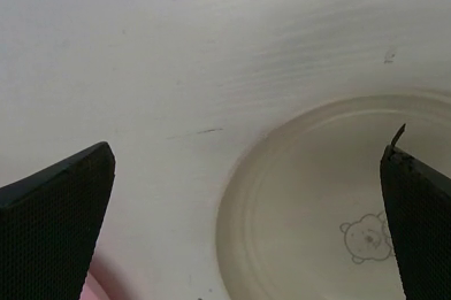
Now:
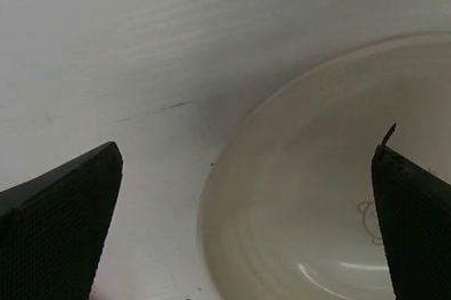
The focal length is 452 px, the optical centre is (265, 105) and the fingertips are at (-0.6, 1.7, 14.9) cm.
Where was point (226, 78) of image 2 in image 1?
[246, 112]
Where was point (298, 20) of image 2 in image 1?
[301, 73]
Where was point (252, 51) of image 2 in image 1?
[267, 93]
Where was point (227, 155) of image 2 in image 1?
[240, 172]
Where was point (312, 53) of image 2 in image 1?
[309, 97]
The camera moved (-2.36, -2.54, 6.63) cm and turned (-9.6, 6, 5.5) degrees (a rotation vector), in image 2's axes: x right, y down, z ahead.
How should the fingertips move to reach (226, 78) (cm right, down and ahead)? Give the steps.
Same point in image 1: (246, 112)
Lens distortion: small
Corrected for the turn = (246, 112) rotated by (9.6, -6, -5.5) degrees = (195, 40)
Parallax in y = 40 - 78 = -38 px
Pixels from centre = 40 - 105 = -65 px
Depth = (focal length * move down - pixels from centre * move ahead) / parallax = (452 * (-2.54) - (-65) * 6.63) / (-38) = (-1148.08 - (-430.95)) / (-38) = -717.13 / (-38) = 18.9 cm
Right of the camera = (x - centre x) * depth / focal length = (226 - 265) * 18.9 / 452 = -1.6 cm
Down from the camera = (y - centre y) * depth / focal length = (78 - 105) * 18.9 / 452 = -1.1 cm
Offset = (right, down, depth) - fingertips = (-1.6, -1.1, 18.9) - (-0.6, 1.7, 14.9) = (-1.0, -2.8, 4.0) cm
Would closing now pinch that exact spot? no
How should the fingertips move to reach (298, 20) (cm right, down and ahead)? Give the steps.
Same point in image 1: (301, 73)
Lens distortion: small
Corrected for the turn = (301, 73) rotated by (9.6, -6, -5.5) degrees = (247, -6)
Parallax in x = 247 - 298 = -51 px
Pixels from centre = 247 - 265 = -18 px
Depth = (focal length * move right - pixels from centre * move ahead) / parallax = (452 * (-2.36) - (-18) * 6.63) / (-51) = (-1066.72 - (-119.34)) / (-51) = -947.38 / (-51) = 18.6 cm
Right of the camera = (x - centre x) * depth / focal length = (298 - 265) * 18.6 / 452 = 1.4 cm
Down from the camera = (y - centre y) * depth / focal length = (20 - 105) * 18.6 / 452 = -3.5 cm
Offset = (right, down, depth) - fingertips = (1.4, -3.5, 18.6) - (-0.6, 1.7, 14.9) = (2.0, -5.2, 3.7) cm
Would closing now pinch that exact spot? no
